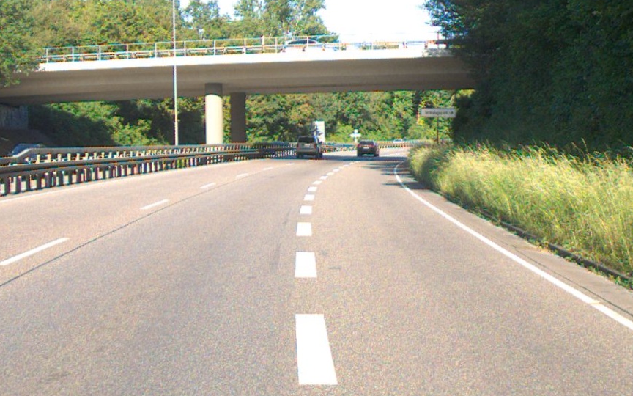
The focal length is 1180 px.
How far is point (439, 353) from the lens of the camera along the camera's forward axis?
883 centimetres

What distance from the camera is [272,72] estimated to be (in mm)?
78934

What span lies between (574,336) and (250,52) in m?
68.3

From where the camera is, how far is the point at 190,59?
77.9m

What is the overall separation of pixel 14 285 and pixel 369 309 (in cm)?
394

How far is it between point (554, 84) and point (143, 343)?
90.1 ft

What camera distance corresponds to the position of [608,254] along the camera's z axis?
589 inches

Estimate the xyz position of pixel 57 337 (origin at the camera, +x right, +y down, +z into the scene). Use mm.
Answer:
(-1982, 1016, 9147)

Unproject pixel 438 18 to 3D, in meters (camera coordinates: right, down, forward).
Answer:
(6.79, -9.50, 65.28)

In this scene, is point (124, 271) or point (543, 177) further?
point (543, 177)

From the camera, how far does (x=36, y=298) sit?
11504 mm

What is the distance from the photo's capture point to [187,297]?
37.4ft

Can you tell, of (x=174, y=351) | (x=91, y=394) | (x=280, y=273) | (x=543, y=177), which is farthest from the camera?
(x=543, y=177)

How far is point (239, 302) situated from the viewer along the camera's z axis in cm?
1127

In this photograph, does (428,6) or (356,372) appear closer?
(356,372)

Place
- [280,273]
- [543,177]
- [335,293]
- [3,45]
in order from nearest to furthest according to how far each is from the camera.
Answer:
[335,293], [280,273], [543,177], [3,45]

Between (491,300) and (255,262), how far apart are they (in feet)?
12.9

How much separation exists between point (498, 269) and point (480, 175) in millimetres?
12098

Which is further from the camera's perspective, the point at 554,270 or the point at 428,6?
the point at 428,6

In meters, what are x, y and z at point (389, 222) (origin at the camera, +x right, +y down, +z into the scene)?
(1.37, 0.43, 22.26)

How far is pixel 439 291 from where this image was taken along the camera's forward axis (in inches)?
479

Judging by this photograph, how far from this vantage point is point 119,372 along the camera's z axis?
25.5 feet

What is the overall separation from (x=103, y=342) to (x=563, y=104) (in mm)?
26963
